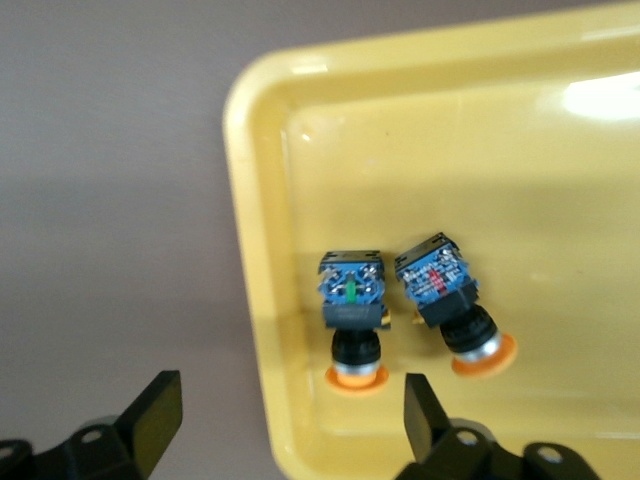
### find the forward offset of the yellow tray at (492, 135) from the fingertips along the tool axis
The along-axis distance from the fingertips to the yellow tray at (492, 135) works out to 0.061 m.

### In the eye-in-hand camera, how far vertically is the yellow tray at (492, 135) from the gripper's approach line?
Looking through the wrist camera, the vertical separation between the gripper's forward line and the yellow tray at (492, 135) is 0.112 m up.

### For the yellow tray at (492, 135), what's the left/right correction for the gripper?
Seen from the wrist camera, the yellow tray at (492, 135) is offset from the fingertips by 0.105 m right.

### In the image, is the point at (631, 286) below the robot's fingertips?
No.

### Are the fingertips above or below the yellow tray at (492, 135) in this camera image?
In the camera image, the fingertips are below the yellow tray at (492, 135).

